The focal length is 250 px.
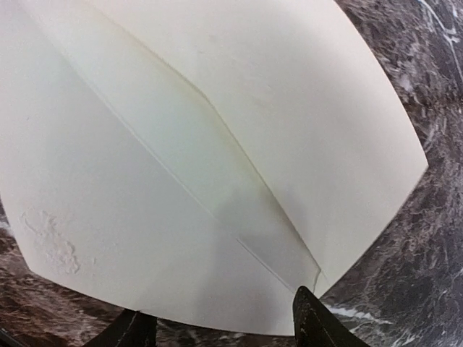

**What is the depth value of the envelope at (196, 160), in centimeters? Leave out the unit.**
9.1

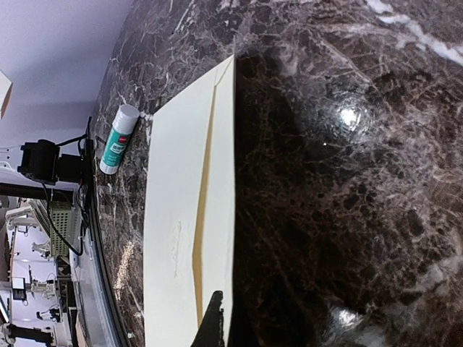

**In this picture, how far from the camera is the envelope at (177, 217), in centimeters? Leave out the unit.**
15.6

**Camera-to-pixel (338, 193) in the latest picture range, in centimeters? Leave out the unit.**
7.8

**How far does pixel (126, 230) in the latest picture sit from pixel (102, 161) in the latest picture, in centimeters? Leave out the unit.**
9.2

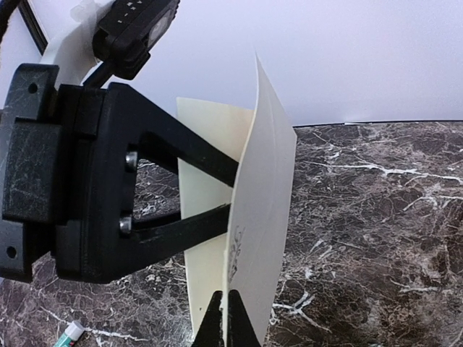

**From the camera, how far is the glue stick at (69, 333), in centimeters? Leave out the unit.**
26.5

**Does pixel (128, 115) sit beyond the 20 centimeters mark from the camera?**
Nope.

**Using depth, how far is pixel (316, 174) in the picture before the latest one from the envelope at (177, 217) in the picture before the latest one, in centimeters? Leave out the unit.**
9.9

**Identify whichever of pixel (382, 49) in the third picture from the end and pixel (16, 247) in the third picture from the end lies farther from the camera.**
pixel (382, 49) in the third picture from the end

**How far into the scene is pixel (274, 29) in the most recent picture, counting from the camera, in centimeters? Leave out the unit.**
41.7

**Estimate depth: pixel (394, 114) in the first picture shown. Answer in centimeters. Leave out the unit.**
11.0

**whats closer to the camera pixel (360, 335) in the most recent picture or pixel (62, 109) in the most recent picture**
pixel (62, 109) in the most recent picture

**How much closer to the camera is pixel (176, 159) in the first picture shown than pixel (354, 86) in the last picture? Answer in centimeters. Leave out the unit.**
34.4

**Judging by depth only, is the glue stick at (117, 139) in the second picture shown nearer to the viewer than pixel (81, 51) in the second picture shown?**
Yep.

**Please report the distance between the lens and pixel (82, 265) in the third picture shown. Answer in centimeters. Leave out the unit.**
6.5

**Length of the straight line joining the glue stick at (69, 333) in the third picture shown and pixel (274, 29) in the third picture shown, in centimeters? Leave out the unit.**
62.7

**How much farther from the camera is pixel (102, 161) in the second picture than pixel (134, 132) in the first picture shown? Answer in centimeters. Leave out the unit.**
18.7

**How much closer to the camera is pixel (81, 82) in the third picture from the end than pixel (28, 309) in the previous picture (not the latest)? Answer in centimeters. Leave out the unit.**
225.8

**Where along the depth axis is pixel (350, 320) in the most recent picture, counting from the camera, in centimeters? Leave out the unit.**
20.5

